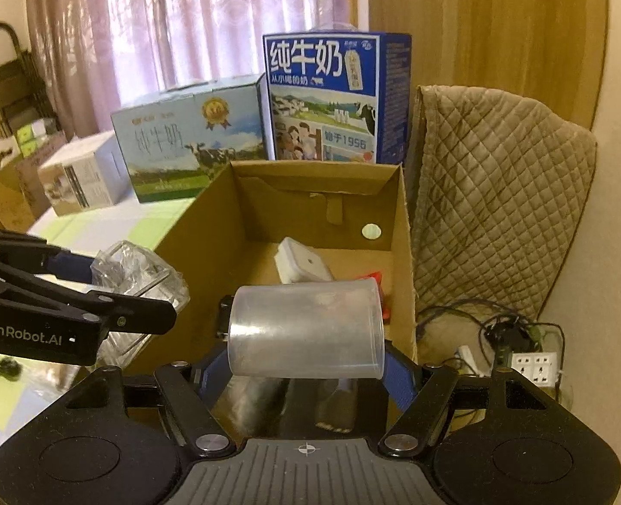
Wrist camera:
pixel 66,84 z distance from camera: 1.273 meters.
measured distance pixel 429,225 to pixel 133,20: 1.577 meters.
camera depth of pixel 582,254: 0.530 meters.
